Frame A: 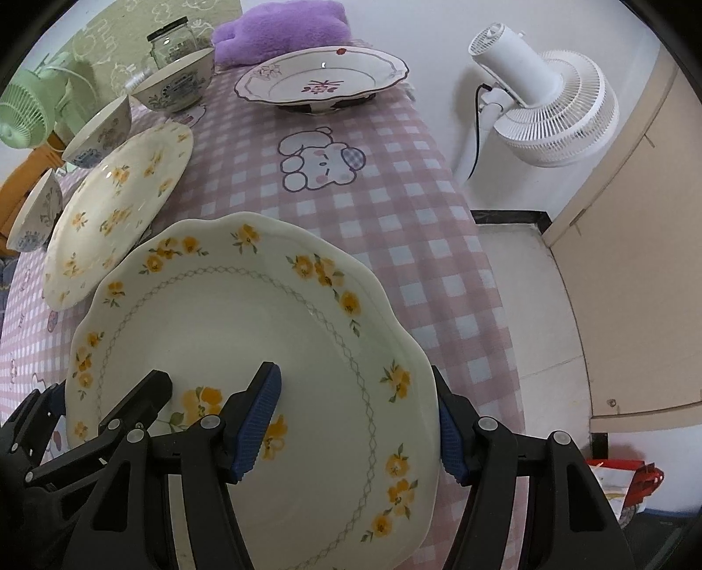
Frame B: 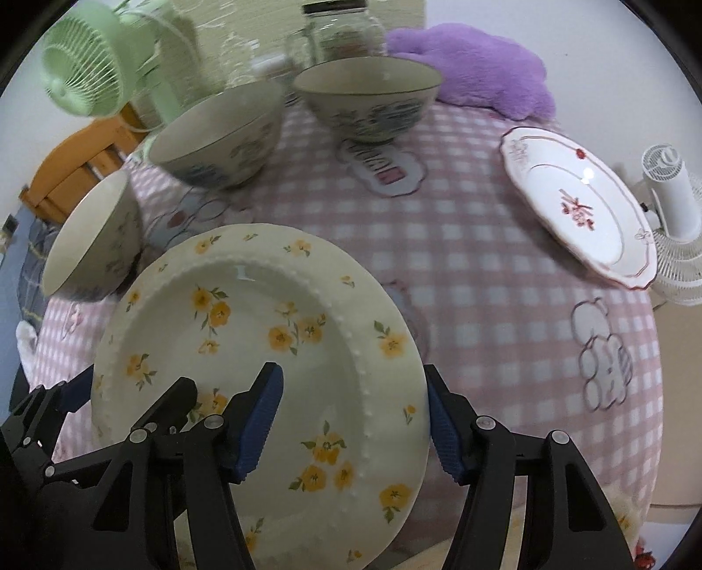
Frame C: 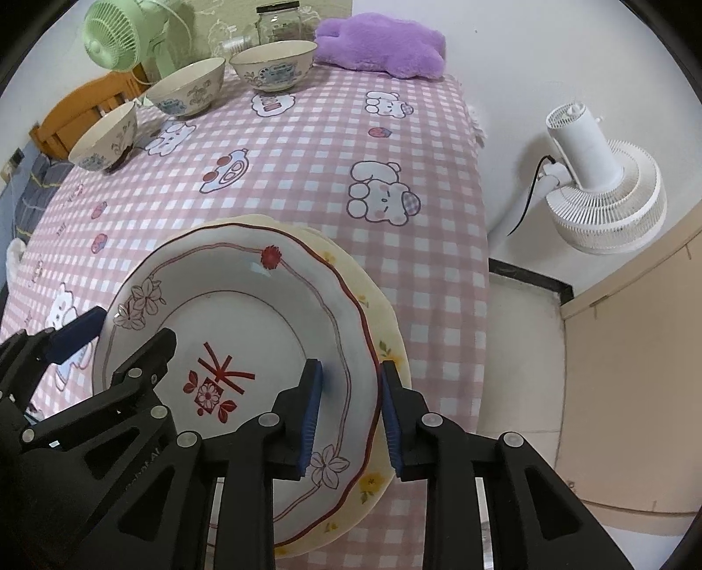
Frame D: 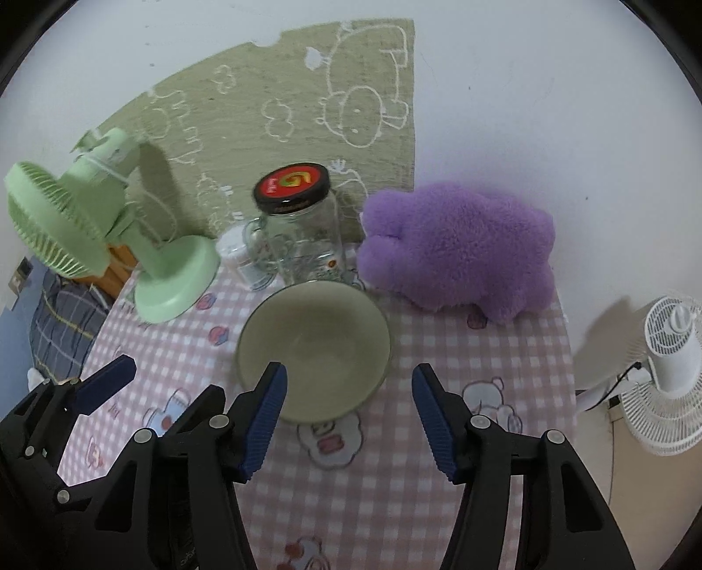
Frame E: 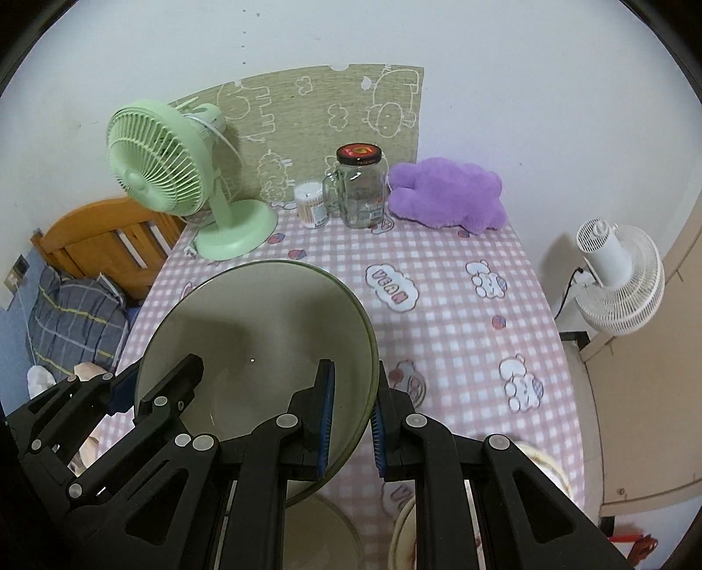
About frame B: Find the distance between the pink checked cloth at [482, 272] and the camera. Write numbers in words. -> Fifteen centimetres.
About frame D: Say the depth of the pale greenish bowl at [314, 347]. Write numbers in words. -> Twenty-five centimetres.
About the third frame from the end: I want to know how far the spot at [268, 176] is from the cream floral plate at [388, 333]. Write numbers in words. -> Twenty centimetres.
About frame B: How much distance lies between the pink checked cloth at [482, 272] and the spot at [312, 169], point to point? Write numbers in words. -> Sixteen centimetres.
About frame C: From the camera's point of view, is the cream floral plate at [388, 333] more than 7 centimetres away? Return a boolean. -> True
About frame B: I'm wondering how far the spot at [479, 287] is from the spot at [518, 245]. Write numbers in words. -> Five centimetres.
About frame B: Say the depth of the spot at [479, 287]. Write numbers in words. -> Fifteen centimetres.
